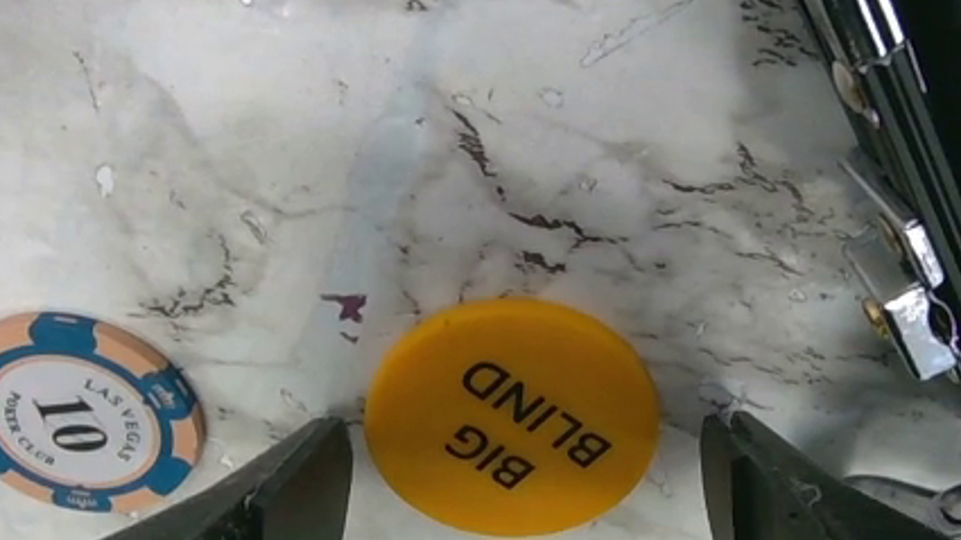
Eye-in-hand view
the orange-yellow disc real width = 1.9 in
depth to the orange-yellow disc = 5.7 in
